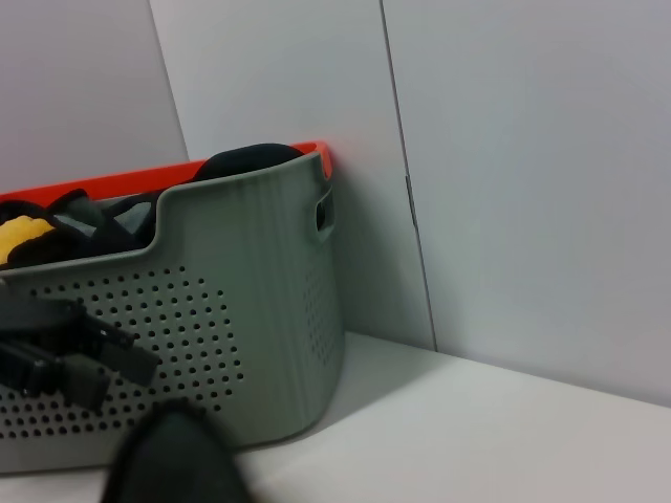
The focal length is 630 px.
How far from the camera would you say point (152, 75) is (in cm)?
79.9

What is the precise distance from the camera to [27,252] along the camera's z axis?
1.513 ft

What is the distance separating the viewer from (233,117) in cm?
71.4

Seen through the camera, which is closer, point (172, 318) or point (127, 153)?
point (172, 318)

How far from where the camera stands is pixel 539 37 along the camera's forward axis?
0.40 meters

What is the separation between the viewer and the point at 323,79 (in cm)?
57.1

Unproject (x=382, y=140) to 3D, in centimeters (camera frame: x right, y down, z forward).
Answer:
(3.4, -9.5, 53.7)

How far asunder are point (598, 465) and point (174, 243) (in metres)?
0.29

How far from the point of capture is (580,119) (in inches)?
15.63

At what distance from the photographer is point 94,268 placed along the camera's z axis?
16.26 inches

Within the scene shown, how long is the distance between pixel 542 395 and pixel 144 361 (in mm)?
279

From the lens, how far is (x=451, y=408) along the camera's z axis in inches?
18.51

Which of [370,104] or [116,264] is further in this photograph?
[370,104]

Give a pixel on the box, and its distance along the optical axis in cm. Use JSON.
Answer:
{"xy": [252, 284], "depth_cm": 42.3}

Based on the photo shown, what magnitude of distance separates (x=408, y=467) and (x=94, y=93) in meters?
0.58

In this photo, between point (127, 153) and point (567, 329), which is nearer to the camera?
point (567, 329)

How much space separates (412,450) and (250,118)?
0.41 m

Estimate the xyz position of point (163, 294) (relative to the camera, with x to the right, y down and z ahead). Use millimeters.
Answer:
(-118, 28, 418)
